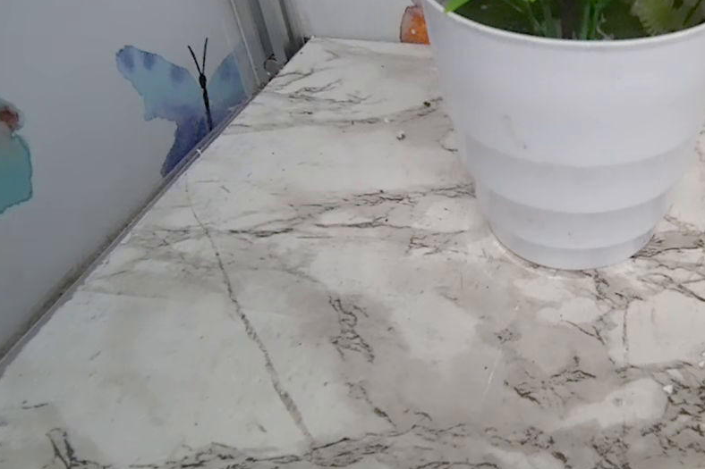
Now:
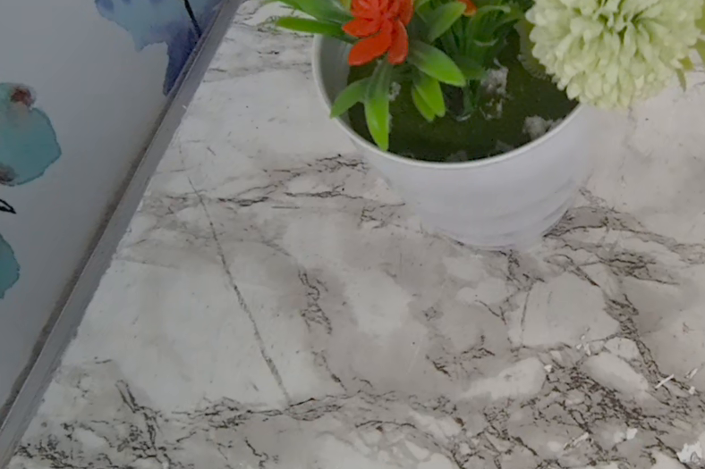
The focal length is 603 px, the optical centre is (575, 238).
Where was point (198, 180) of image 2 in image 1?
[205, 215]
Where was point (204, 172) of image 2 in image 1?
[214, 208]
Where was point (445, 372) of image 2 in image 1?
[532, 400]
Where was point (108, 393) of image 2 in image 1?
[33, 445]
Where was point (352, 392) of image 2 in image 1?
[403, 428]
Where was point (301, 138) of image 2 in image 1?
[337, 178]
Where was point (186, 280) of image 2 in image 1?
[176, 309]
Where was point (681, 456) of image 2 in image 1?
out of view
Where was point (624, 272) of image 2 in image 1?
out of view
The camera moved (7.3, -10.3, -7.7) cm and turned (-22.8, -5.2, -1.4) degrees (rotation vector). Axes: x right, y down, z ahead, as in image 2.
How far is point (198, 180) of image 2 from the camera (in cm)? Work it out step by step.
Same point in image 1: (205, 215)
Lens distortion: small
Corrected for the turn = (205, 215) rotated by (22.8, 5.2, 1.4) degrees = (248, -44)
Parallax in y = -44 − 180 = -224 px
Pixels from centre = -44 − 238 = -282 px
Depth = (focal length × move down − pixels from centre × move ahead) ÷ parallax = (603 × (-10.3) − (-282) × (-7.7)) ÷ (-224) = (-6210.9 − 2171.4) ÷ (-224) = -8382.3 ÷ (-224) = 37.4 cm
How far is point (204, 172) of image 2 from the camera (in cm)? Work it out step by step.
Same point in image 1: (214, 208)
Lens distortion: small
Corrected for the turn = (214, 208) rotated by (22.8, 5.2, 1.4) degrees = (255, -52)
Parallax in y = -52 − 172 = -224 px
Pixels from centre = -52 − 238 = -290 px
Depth = (focal length × move down − pixels from centre × move ahead) ÷ parallax = (603 × (-10.3) − (-290) × (-7.7)) ÷ (-224) = (-6210.9 − 2233) ÷ (-224) = -8443.9 ÷ (-224) = 37.7 cm
